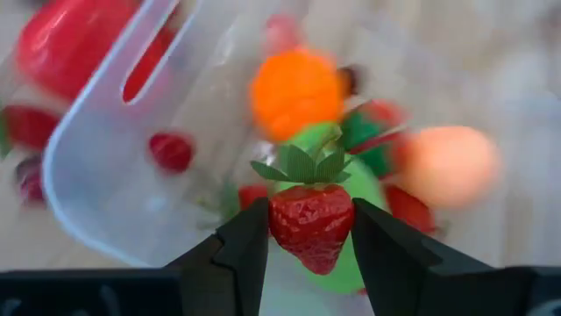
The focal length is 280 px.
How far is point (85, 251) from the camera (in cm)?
14.1
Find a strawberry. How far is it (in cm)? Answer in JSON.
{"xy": [310, 207], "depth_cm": 9.2}
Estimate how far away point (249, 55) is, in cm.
18.7
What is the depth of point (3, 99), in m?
0.141
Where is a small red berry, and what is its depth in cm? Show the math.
Position in the image: (172, 148)
Opposite edges: (149, 144), (191, 158)
Apparent size = √((191 - 149)² + (158 - 144)²) = 44 px
Physical size ≈ 2.4 cm
Distance from the camera = focal length · physical size / apparent size = 280 · 2.4 / 44 = 15.3 cm
